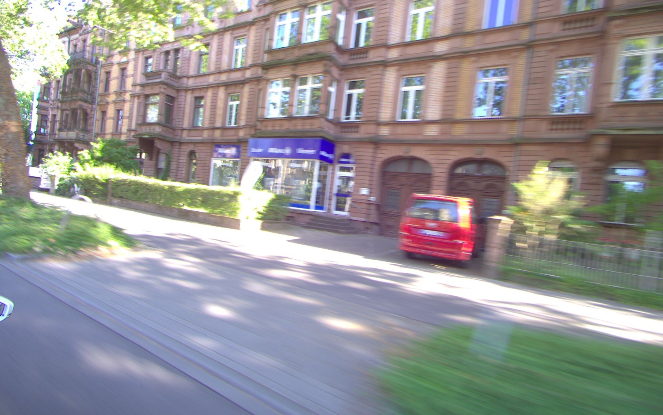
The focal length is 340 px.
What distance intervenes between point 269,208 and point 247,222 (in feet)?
4.15

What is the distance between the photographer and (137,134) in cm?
2571

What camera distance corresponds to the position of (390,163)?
17497 millimetres

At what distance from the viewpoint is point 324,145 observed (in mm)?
17170

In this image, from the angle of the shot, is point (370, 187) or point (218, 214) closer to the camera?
point (218, 214)

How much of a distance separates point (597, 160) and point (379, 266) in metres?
9.11

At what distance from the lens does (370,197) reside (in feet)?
56.6

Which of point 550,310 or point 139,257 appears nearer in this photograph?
point 550,310

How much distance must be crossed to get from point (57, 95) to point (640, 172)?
49.6 metres

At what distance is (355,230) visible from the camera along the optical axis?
16582mm

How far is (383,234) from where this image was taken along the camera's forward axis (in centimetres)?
1744

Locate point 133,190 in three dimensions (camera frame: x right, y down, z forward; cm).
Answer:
(-1010, -127, 1725)

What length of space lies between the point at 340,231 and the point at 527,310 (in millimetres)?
10141

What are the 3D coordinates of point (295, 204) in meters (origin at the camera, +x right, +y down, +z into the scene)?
(-1.95, -0.59, 17.71)

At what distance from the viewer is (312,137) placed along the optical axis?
17.3 metres

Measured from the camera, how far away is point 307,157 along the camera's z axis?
17.3 m

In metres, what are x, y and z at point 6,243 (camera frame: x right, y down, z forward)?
(-5.67, 0.45, 5.90)

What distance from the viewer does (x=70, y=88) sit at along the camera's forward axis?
117 feet

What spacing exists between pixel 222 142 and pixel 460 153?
50.7ft

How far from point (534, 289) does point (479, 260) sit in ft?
13.0

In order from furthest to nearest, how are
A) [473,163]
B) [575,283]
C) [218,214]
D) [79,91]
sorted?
[79,91], [473,163], [218,214], [575,283]

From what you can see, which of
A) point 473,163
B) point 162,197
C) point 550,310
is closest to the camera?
point 550,310

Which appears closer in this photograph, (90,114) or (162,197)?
(162,197)
